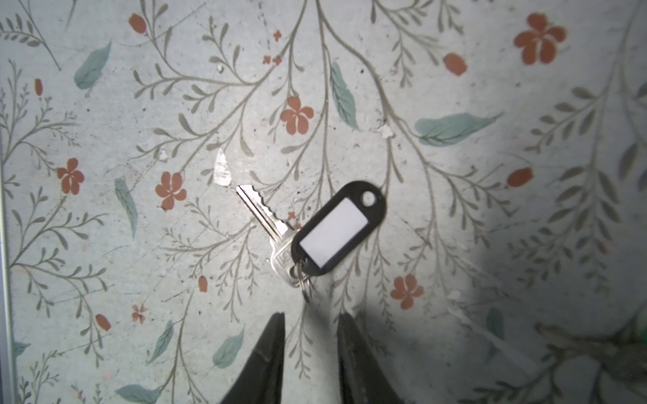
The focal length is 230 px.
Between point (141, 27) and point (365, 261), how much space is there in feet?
0.497

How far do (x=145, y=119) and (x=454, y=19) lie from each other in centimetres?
14.6

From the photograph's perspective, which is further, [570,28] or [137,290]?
[137,290]

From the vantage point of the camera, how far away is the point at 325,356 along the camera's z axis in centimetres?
11.0

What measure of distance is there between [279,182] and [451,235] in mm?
78

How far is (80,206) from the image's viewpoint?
0.128m

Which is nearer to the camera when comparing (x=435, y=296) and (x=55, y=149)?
(x=435, y=296)

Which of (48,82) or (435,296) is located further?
(48,82)

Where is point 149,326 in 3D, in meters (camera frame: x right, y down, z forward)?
(-0.090, 0.068, 0.127)

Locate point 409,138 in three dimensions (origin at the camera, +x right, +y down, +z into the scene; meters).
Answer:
(0.041, -0.023, 0.096)

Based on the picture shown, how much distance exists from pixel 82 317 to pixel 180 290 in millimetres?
70

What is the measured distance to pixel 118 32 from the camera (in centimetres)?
11.4

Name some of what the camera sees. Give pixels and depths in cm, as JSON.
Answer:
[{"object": "black-rimmed tag", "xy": [338, 231], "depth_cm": 10.3}]

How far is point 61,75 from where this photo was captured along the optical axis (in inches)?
4.82

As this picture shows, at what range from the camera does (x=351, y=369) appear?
0.257ft

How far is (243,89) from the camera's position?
106mm

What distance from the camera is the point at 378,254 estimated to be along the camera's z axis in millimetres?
102

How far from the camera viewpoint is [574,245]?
0.089 metres
